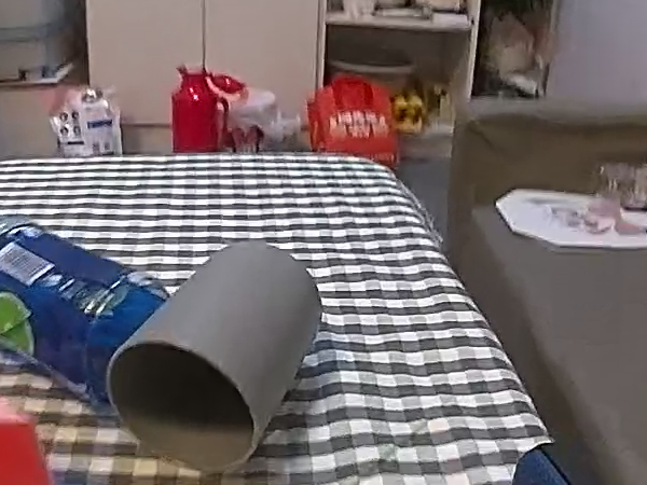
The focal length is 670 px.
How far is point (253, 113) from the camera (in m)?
1.751
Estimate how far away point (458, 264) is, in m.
1.101
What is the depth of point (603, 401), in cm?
62.0
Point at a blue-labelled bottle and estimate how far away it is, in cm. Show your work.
Pixel: (52, 300)
Edges: (20, 357), (79, 246)
Apparent span = √((79 - 20)² + (357 - 246)²) = 126 px
Actual span ≈ 6.3 cm
Distance from the camera = focal length · actual span / apparent span = 670 · 6.3 / 126 = 33.5 cm
